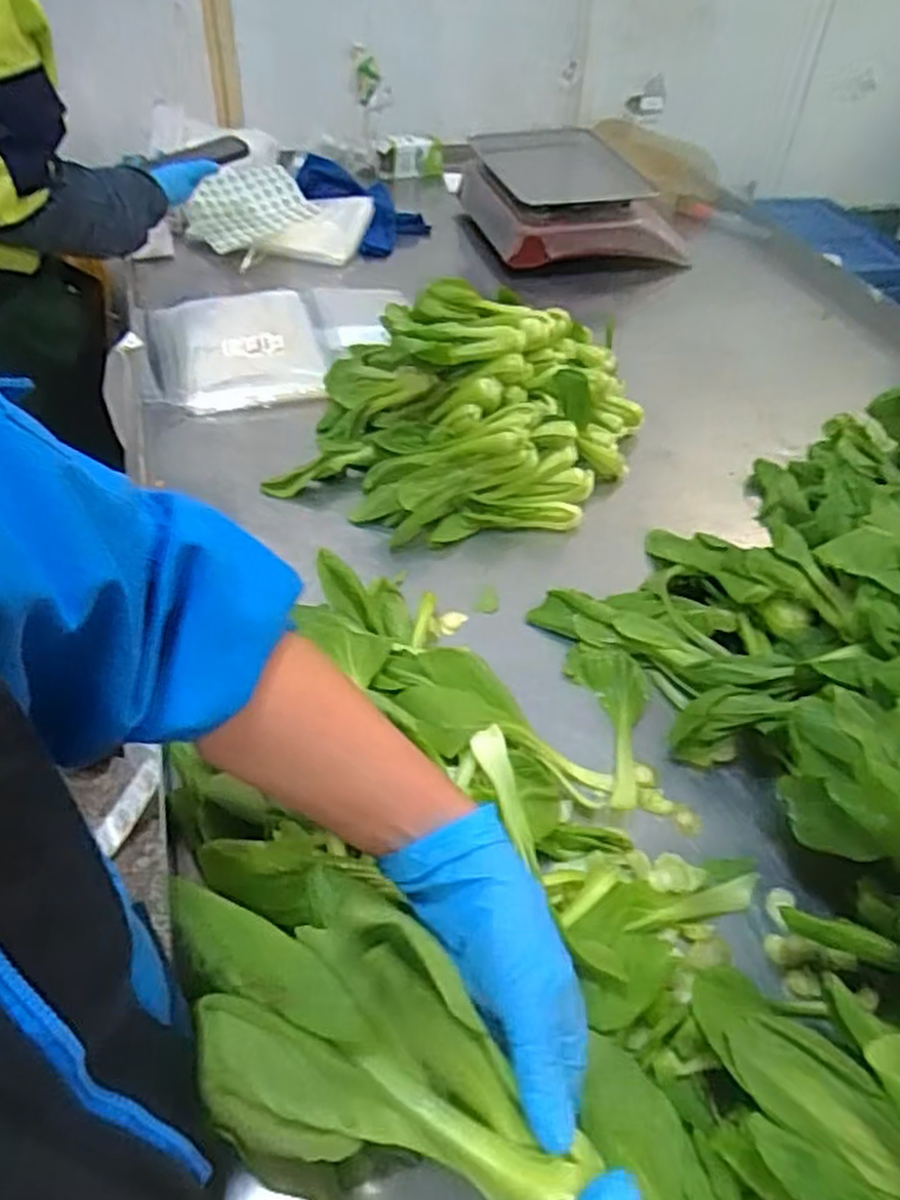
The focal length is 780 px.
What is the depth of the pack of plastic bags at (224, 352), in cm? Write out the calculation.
Edges: (150, 368), (320, 343)
Physical span ≈ 23.1 cm
Apparent span = √((320 − 150)² + (368 − 343)²) = 172 px
Distance from the camera = focal length × physical span / apparent span = 780 × 23.1 / 172 = 104.8 cm
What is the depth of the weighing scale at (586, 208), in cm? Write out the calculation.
Edges: (457, 198), (658, 194)
Physical span ≈ 35.0 cm
Apparent span = √((658 − 457)² + (198 − 194)²) = 201 px
Distance from the camera = focal length × physical span / apparent span = 780 × 35.0 / 201 = 135.8 cm
